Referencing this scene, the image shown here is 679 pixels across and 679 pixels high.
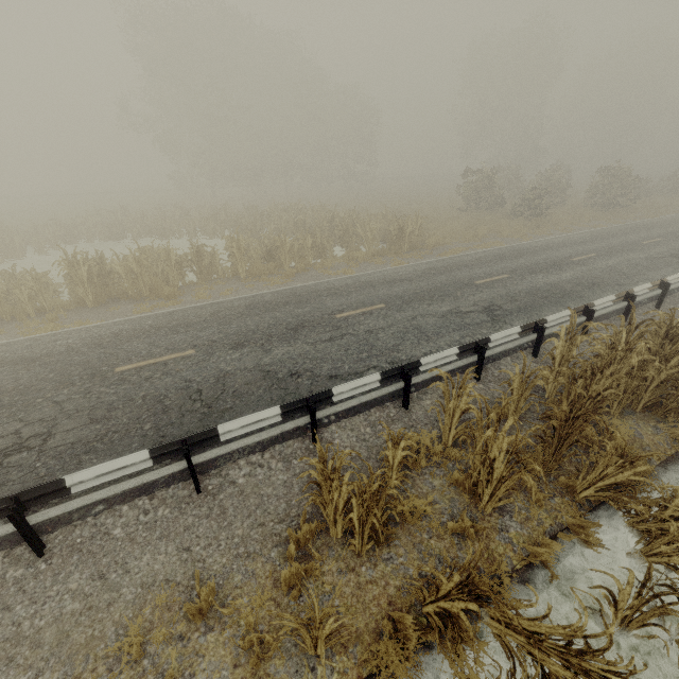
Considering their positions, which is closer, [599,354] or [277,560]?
[277,560]

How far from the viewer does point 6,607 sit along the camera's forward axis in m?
4.02

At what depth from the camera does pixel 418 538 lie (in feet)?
15.2

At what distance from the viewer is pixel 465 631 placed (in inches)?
148

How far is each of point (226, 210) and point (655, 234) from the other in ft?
87.3

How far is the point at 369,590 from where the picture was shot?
161 inches

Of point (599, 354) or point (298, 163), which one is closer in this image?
point (599, 354)

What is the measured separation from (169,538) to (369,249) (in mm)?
14987

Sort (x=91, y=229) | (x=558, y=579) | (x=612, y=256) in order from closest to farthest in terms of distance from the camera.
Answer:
(x=558, y=579) < (x=612, y=256) < (x=91, y=229)

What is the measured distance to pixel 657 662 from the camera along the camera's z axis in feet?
13.3

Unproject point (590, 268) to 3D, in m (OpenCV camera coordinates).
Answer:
(10.24, -2.88, 13.85)

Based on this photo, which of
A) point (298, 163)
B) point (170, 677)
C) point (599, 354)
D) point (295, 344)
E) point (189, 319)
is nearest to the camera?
point (170, 677)

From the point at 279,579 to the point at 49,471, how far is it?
4251 mm

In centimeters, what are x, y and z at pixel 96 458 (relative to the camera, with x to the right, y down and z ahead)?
(-410, 201, 572)

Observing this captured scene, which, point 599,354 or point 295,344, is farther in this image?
point 295,344

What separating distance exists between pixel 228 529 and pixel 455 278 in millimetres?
11531

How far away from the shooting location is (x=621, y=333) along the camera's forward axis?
7.14 meters

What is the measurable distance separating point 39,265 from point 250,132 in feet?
83.6

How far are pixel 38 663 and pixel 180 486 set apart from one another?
2216 mm

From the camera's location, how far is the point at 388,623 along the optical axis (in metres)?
3.62

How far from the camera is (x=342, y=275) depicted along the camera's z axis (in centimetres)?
1473

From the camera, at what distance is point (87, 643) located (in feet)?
12.2
